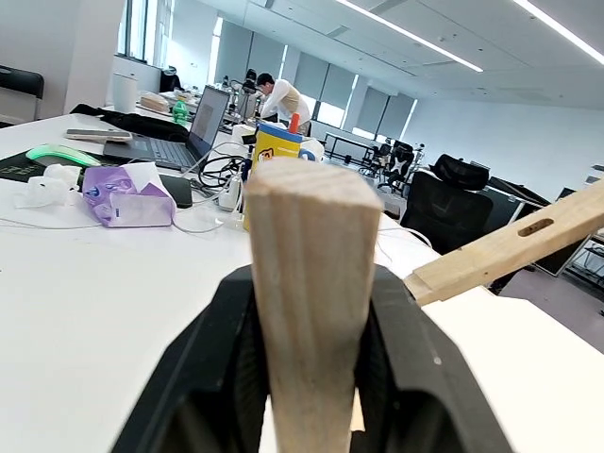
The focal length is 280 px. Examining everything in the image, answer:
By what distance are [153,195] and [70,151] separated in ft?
0.98

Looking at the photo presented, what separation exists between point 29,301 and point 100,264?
0.291ft

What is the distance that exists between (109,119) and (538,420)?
145.0 cm

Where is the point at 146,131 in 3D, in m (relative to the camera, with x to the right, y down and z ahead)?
(-0.614, -0.441, 1.092)

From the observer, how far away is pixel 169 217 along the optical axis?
503 millimetres

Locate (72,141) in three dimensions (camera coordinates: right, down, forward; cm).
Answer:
(-64.3, -29.0, 77.9)

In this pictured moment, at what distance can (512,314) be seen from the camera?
60.5cm

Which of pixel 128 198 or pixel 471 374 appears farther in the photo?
pixel 128 198

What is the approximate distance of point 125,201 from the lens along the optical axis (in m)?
0.45

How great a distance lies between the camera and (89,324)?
0.28m

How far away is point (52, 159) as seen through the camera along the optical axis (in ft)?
1.92

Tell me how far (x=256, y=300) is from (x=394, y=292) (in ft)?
0.11

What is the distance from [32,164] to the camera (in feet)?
1.84

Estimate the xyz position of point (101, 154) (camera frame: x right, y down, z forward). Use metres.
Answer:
(-0.542, -0.244, 0.752)

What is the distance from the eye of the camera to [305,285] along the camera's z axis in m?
0.06

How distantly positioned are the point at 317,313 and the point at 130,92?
4.963ft

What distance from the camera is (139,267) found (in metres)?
0.38

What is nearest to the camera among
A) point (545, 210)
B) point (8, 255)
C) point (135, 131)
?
point (545, 210)

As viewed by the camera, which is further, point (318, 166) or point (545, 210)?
point (545, 210)

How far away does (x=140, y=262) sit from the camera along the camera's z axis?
392mm

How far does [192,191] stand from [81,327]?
490 millimetres

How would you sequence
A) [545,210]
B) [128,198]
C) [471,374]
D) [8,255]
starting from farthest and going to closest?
[128,198]
[8,255]
[545,210]
[471,374]

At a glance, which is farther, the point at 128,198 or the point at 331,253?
the point at 128,198
